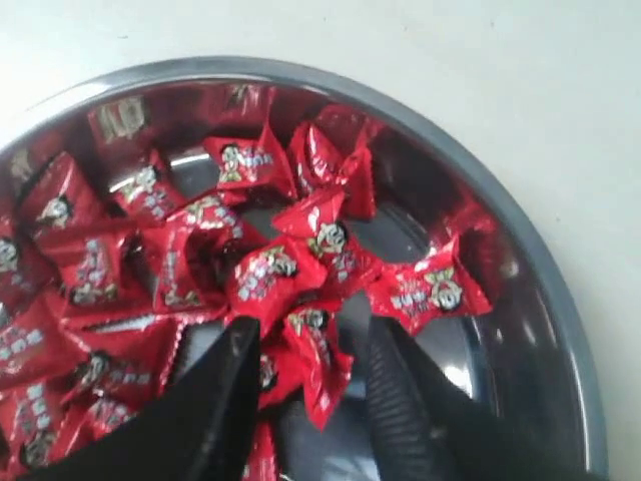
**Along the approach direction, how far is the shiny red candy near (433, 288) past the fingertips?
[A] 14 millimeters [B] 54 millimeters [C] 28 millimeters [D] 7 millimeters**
[B] 54 millimeters

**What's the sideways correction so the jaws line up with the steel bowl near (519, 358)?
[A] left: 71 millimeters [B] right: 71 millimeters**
[B] right: 71 millimeters

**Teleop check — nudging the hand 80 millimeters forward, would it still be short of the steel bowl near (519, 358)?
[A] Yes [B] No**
[B] No

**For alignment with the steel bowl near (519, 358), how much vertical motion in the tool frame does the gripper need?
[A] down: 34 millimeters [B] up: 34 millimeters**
[A] down: 34 millimeters

